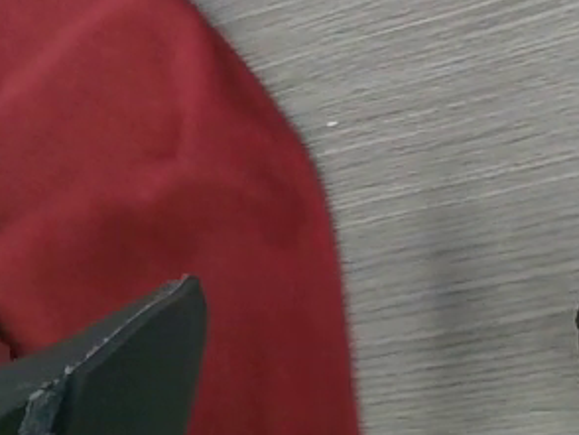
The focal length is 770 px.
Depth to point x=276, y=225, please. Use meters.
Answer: 0.305 m
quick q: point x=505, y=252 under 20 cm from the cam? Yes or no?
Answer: no
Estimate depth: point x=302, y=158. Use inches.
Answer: 12.0 in
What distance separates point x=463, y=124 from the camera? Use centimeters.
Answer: 27.6 cm
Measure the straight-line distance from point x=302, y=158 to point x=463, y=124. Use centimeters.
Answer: 6.6 cm
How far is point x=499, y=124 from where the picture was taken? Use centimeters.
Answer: 27.0 cm
